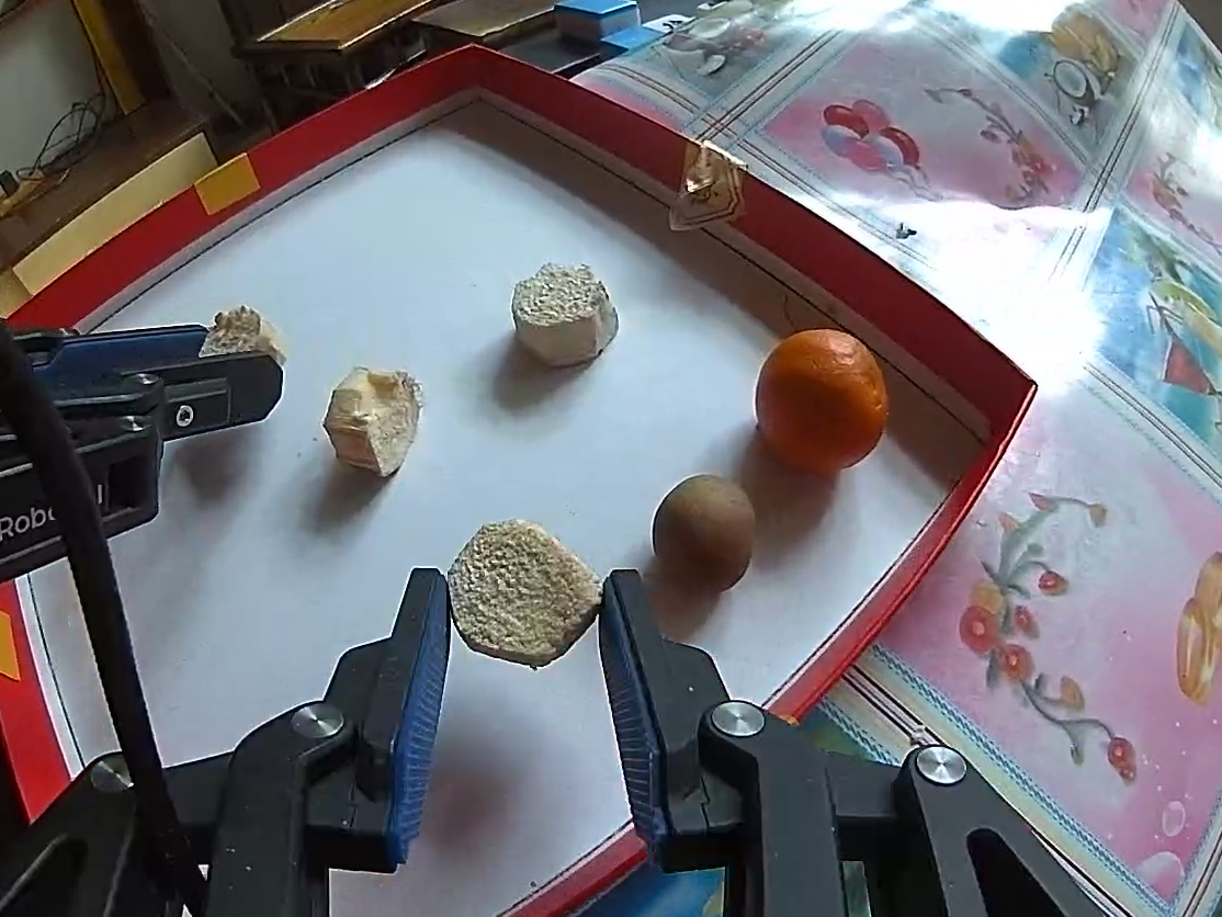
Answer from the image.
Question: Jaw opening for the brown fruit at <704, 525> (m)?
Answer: 0.022

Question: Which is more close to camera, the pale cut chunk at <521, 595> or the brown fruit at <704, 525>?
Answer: pale cut chunk

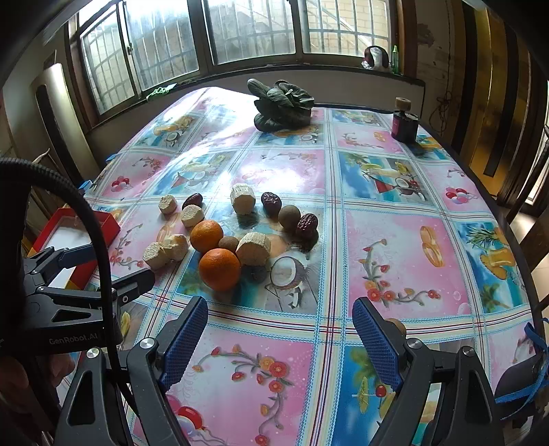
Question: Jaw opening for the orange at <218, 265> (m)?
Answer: 0.035

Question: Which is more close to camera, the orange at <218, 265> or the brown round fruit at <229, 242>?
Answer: orange

